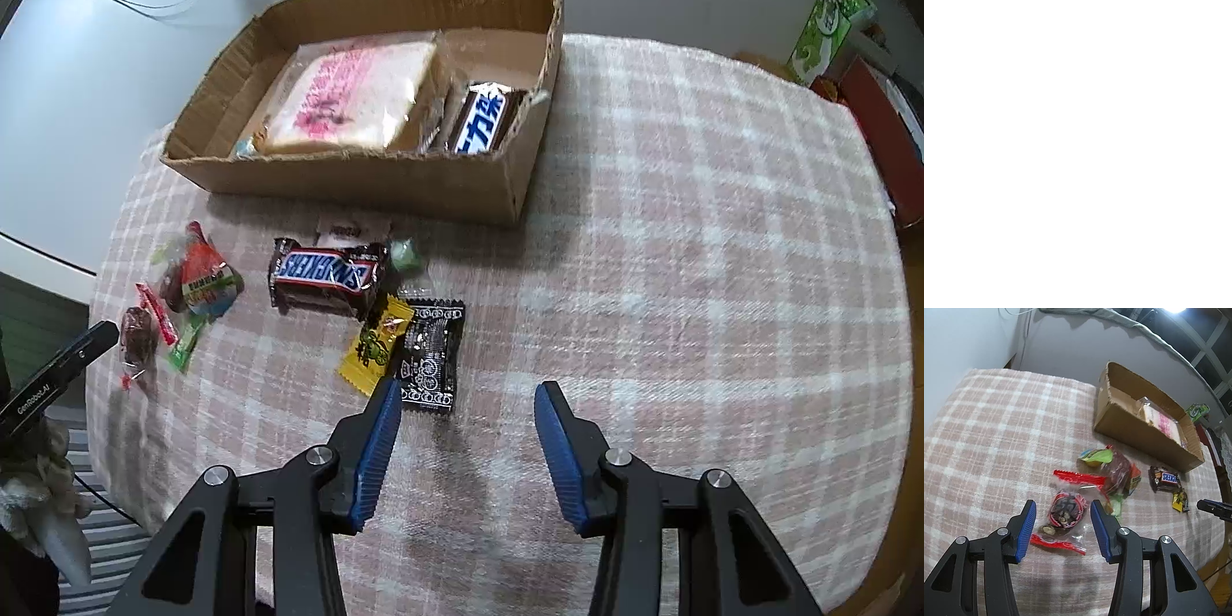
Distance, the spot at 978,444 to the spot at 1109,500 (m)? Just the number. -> 0.182
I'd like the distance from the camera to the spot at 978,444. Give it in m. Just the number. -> 0.154
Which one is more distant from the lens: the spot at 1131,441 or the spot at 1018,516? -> spot at 1131,441
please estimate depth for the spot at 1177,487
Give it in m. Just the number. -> 0.226
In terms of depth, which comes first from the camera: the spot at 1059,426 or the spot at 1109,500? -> spot at 1109,500
